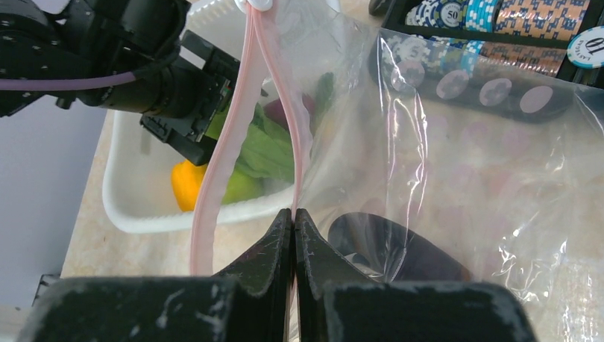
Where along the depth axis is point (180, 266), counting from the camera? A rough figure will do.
20 inches
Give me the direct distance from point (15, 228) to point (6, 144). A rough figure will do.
7 inches
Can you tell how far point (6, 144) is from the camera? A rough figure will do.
25 inches
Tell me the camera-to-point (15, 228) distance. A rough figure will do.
25 inches
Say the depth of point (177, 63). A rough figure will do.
14 inches
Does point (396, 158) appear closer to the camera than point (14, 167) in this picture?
Yes
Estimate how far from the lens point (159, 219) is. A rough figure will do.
14 inches
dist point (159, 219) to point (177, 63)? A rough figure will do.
7 inches
